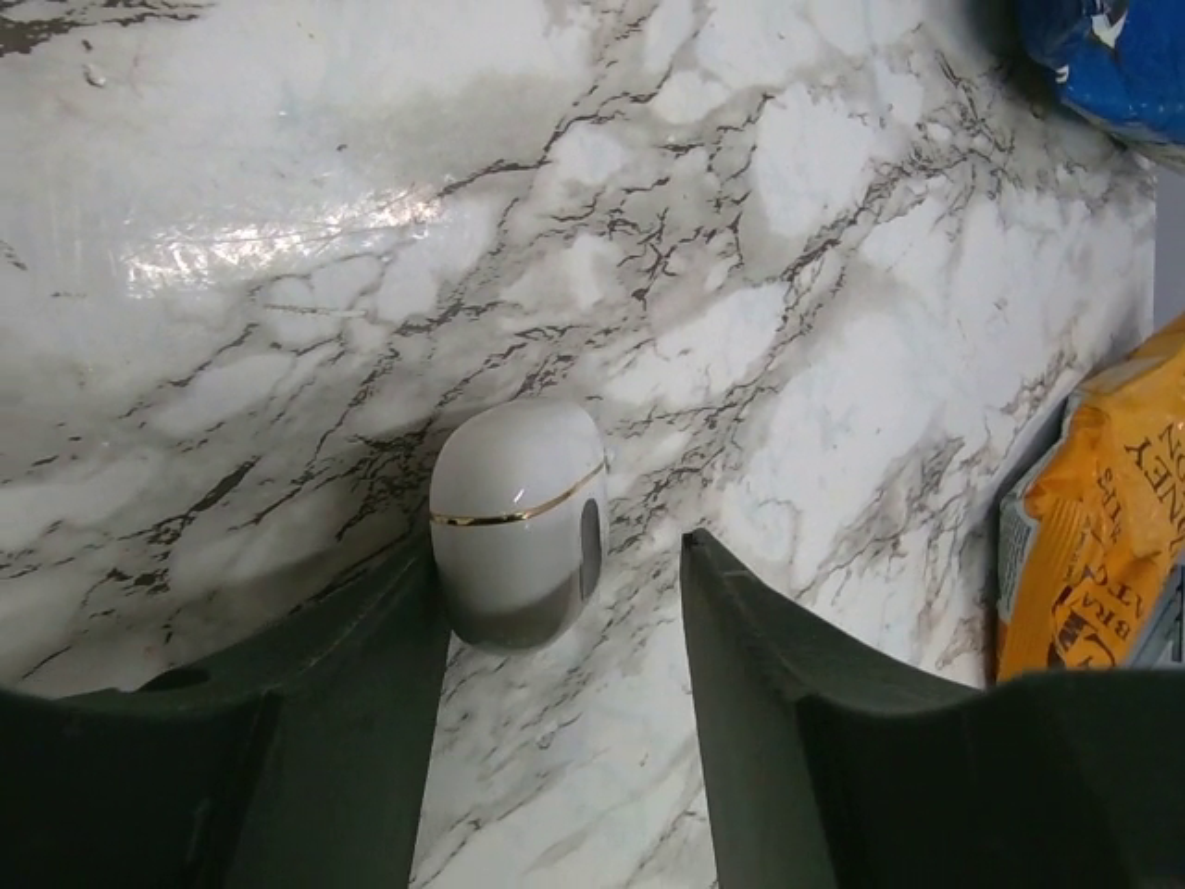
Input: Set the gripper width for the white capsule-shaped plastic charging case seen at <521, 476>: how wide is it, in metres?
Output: I'd say 0.032 metres.
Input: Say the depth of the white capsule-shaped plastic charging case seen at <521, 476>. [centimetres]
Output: It's about 12.3 centimetres away.
